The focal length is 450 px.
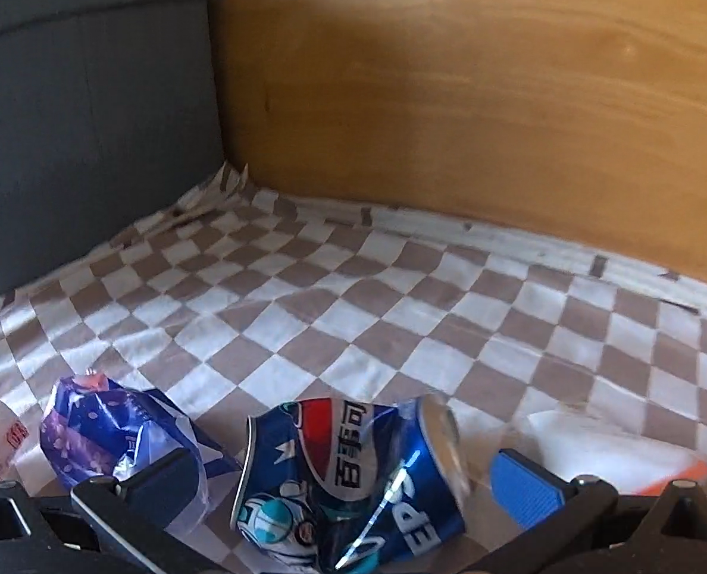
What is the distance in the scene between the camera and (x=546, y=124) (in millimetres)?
334

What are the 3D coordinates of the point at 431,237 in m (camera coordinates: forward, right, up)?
(0.432, 0.076, 0.049)

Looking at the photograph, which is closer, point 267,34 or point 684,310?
point 684,310

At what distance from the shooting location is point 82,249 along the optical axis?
1.419 feet

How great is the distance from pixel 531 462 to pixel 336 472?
8.6 centimetres

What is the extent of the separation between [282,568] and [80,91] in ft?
1.57

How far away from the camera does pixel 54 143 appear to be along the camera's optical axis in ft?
1.23

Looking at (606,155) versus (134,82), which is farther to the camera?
(134,82)

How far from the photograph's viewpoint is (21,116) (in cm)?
33.4

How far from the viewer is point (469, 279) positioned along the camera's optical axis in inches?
14.60

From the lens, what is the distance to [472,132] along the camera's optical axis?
1.247 feet

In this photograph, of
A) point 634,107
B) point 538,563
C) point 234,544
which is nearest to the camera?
point 538,563

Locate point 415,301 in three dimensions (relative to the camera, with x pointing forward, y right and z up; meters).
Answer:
(0.347, 0.048, -0.011)

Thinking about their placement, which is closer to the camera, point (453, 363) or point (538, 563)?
point (538, 563)

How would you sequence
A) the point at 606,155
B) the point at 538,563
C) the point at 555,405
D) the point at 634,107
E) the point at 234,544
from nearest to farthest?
the point at 538,563
the point at 234,544
the point at 555,405
the point at 634,107
the point at 606,155

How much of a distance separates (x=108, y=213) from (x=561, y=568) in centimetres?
52.1

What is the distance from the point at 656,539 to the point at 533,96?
0.35 metres

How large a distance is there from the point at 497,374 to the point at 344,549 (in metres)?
0.16

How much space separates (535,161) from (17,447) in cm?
44.3

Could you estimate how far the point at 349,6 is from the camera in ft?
1.28

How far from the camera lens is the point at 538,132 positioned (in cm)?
34.1

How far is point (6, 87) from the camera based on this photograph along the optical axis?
31.0cm

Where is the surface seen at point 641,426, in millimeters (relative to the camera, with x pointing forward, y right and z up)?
(217, 175, -77)
